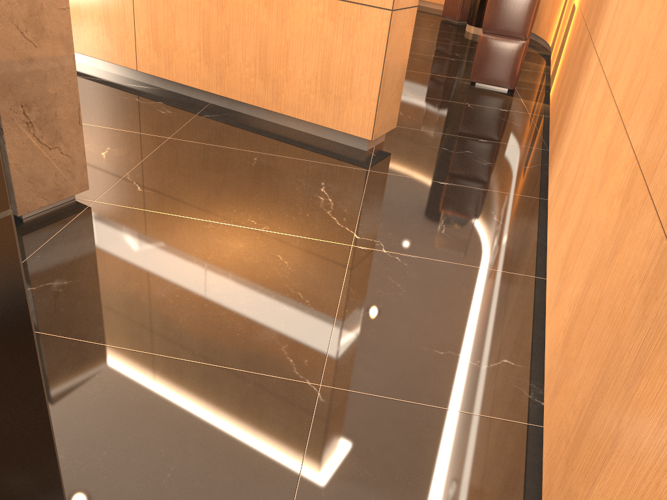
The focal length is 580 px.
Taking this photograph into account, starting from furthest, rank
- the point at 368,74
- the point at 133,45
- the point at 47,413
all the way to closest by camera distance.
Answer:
the point at 133,45 → the point at 368,74 → the point at 47,413

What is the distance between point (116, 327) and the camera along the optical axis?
214 centimetres

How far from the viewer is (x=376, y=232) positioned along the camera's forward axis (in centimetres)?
302

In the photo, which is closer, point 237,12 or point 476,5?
point 237,12

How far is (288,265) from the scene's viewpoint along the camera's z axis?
2.64 meters

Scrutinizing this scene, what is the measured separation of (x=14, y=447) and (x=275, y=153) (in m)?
2.85

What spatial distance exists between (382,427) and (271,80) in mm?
2922

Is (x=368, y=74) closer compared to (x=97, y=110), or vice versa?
(x=368, y=74)

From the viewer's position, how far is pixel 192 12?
166 inches

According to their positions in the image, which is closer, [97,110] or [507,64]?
[97,110]

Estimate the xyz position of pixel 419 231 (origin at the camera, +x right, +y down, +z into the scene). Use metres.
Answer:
(0.46, -0.10, 3.08)

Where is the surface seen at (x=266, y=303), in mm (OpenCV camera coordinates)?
(-277, 221, 2372)

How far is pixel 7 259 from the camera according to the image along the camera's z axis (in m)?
0.98

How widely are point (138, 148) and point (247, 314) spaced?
179 cm

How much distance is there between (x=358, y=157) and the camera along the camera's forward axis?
12.8 ft

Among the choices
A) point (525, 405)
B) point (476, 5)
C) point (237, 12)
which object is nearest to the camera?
point (525, 405)

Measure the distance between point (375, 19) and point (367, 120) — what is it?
0.63m

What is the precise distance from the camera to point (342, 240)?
9.51 feet

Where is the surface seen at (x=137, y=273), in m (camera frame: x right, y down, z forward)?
(-0.83, 0.10, 2.45)

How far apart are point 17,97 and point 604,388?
244 centimetres

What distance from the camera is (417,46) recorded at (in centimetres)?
756

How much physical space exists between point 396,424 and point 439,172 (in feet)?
7.48

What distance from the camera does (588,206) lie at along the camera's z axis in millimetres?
2074
